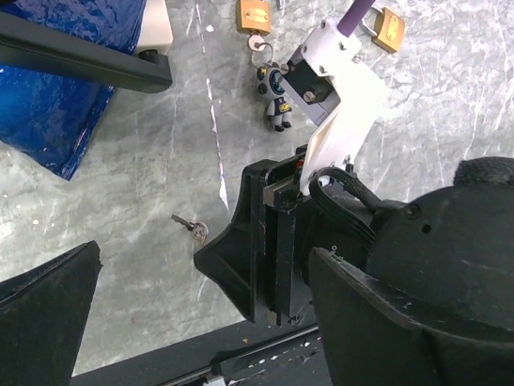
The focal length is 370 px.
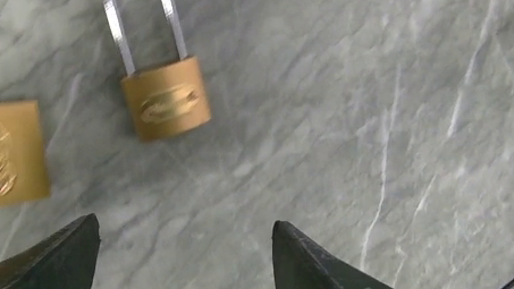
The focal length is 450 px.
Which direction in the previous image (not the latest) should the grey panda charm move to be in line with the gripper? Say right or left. Left.
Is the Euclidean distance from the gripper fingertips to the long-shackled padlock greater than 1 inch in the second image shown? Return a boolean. True
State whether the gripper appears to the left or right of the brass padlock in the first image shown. Left.
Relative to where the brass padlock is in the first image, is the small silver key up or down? Down.
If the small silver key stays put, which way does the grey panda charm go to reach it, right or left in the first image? Left.
